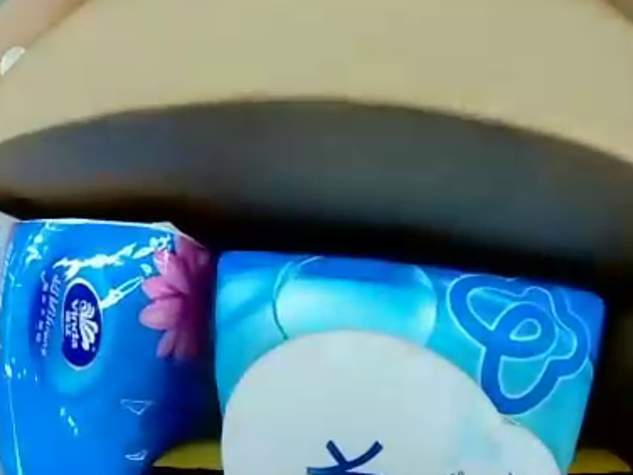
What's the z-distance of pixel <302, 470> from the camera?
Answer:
Roughly 6.1 cm.
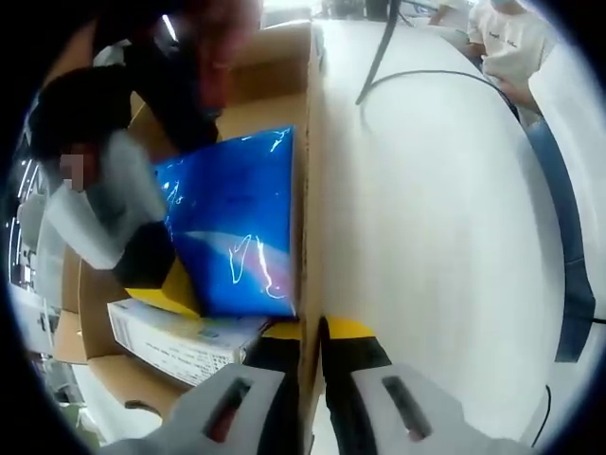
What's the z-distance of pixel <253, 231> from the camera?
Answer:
Roughly 8.3 cm.
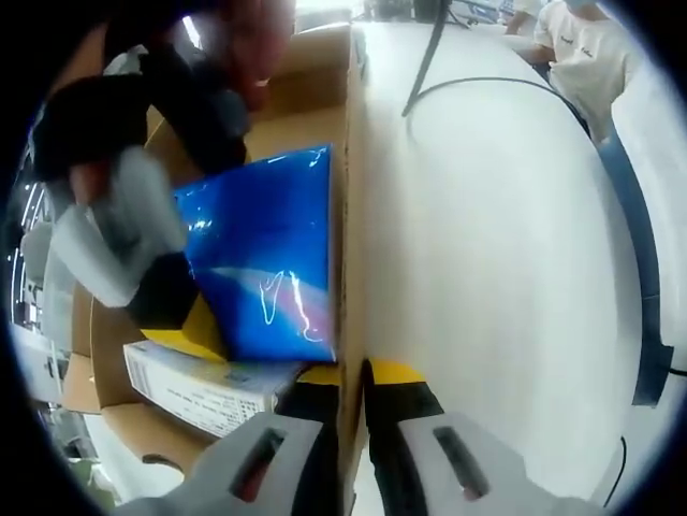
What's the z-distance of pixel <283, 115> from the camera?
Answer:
Roughly 20.1 cm.
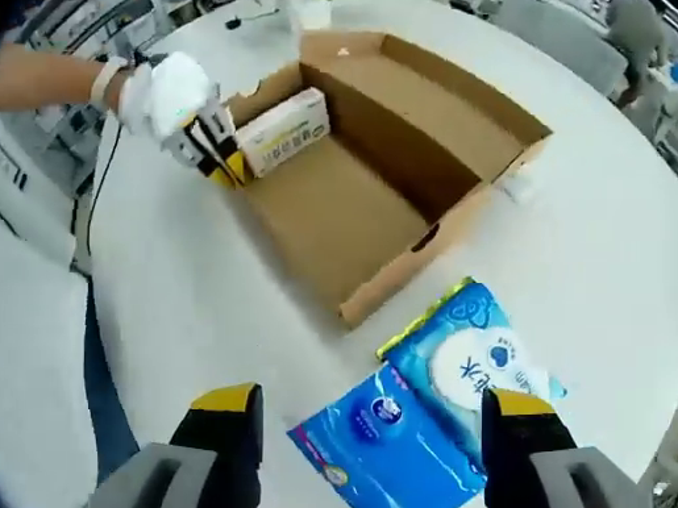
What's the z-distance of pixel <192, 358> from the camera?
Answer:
Roughly 23.0 cm.
